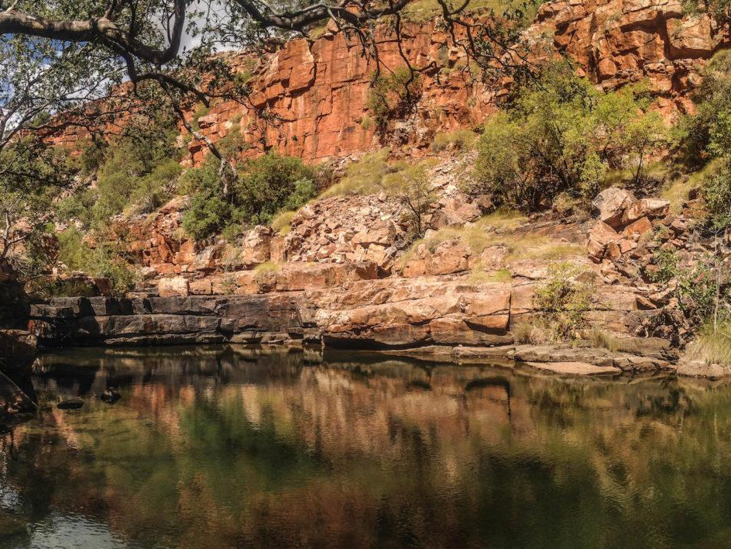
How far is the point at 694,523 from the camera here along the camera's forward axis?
8268 millimetres

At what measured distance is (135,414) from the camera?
16.0 m

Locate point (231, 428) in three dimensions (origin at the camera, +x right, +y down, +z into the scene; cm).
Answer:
(-297, 341, 1437)

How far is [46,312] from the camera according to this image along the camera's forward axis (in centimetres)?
3146

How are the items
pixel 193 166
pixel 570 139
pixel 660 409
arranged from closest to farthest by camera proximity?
pixel 660 409 < pixel 570 139 < pixel 193 166

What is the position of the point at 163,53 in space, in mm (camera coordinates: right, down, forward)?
(-2665, -2915, 8618)

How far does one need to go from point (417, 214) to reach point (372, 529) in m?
27.4

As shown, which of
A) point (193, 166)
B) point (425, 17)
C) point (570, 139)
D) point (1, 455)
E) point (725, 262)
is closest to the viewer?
point (1, 455)

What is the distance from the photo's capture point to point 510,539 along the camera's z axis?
25.9ft

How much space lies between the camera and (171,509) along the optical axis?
9291 millimetres

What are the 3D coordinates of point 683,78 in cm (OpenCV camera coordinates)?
(1634, -1006, 3160)

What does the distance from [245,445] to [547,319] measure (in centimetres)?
1349

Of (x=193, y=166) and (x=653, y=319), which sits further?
(x=193, y=166)

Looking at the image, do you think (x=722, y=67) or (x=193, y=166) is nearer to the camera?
(x=722, y=67)

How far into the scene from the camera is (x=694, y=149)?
28.7 meters

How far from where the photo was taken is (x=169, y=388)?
19.8 meters

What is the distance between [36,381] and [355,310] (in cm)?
1223

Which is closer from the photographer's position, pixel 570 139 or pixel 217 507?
pixel 217 507

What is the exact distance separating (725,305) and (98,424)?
1781cm

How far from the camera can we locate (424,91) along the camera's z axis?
46741 millimetres

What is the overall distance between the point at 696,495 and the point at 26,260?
86.6ft

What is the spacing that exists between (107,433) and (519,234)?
20.3 meters

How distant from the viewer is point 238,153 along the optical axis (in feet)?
166
